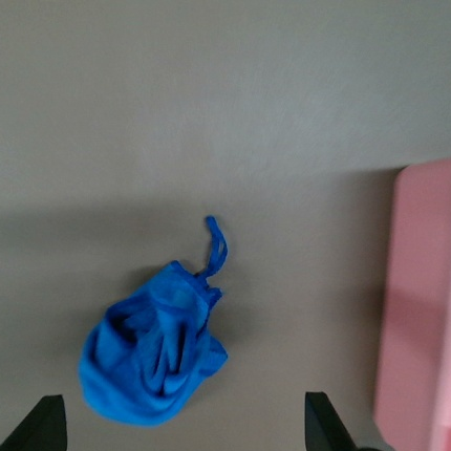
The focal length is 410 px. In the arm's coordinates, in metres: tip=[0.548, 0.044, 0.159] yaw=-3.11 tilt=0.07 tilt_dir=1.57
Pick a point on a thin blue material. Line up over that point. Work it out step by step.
Thin blue material: at (152, 350)
Where the gripper would land: (194, 319)
Error right in the image: about -0.028 m
Error up in the image: about -0.020 m
Image right, in the arm's axes = (cos(yaw), sin(yaw)) = (cos(-3.11), sin(-3.11)) = (-1.000, -0.032)
Image up, in the arm's axes = (-sin(yaw), cos(yaw)) = (0.032, -1.000)
Move = error right * image right + error up * image up = -0.028 * (-1.000, -0.032) + (-0.020) * (0.032, -1.000) = (0.027, 0.021) m
Goal = tip + move = (0.548, 0.044) + (0.027, 0.021) = (0.575, 0.065) m
Distance to move = sqrt(0.027^2 + 0.021^2) = 0.034 m
Already lined up (within 0.02 m)? 0.034 >= 0.02, so no
